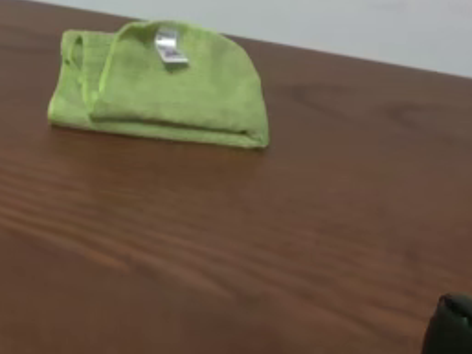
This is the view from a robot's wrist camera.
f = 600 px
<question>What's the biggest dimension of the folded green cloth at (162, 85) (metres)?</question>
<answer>0.16 m</answer>
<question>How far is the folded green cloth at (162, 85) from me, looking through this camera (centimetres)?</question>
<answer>47 cm</answer>
